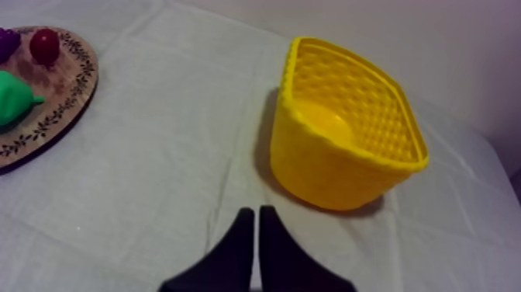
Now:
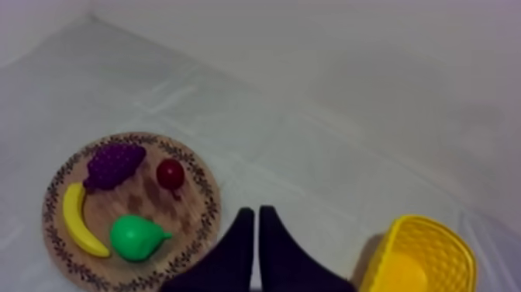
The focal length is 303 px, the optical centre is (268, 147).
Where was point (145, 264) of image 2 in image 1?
[11, 132]
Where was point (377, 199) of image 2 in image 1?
[271, 62]
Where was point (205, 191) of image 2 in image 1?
[81, 57]
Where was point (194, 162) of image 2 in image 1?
[70, 39]
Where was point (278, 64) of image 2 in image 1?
out of view
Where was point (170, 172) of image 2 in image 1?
[44, 38]
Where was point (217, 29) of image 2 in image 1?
out of view
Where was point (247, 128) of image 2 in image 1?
[126, 16]
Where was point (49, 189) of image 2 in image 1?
out of view
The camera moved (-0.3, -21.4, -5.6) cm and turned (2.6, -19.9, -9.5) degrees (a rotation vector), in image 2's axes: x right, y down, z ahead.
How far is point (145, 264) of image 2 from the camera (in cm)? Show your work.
Match in image 1: (11, 132)
Lens distortion: too large to triangulate
Estimated depth ≈ 38.9 cm
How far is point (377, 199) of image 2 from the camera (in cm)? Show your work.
Match in image 1: (271, 62)
Lens distortion: too large to triangulate
Estimated depth ≈ 55.4 cm
